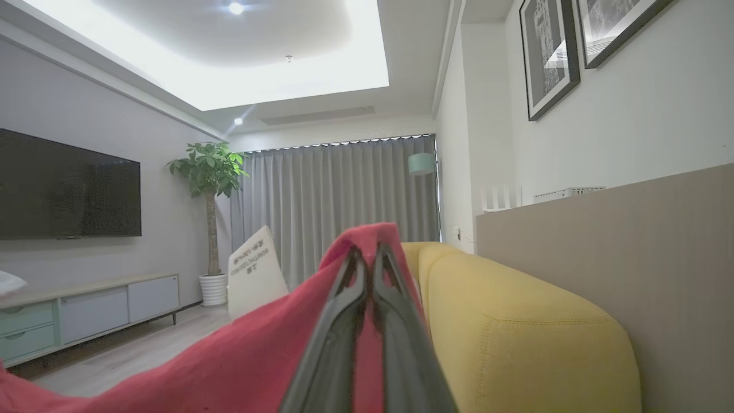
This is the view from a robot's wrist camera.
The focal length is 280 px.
<question>Now determine: the spot at pixel (150, 168) or the spot at pixel (327, 141), which is farther from the camera?</question>
<answer>The spot at pixel (327, 141)</answer>
<question>Find the real distance, not the image one, between the spot at pixel (535, 270) and the spot at pixel (150, 168). Answer in metres.</question>
<answer>3.55 meters</answer>
<question>From this vantage point, how far off is the spot at pixel (306, 250) in metres?</question>
<answer>4.06 meters</answer>
<question>What distance is the spot at pixel (339, 77) from the camera at in metres?</question>
<answer>3.14 meters</answer>
<question>From the viewpoint of this shot, is the spot at pixel (90, 195) under 0.96 meters away? Answer yes or no.</question>
<answer>No</answer>
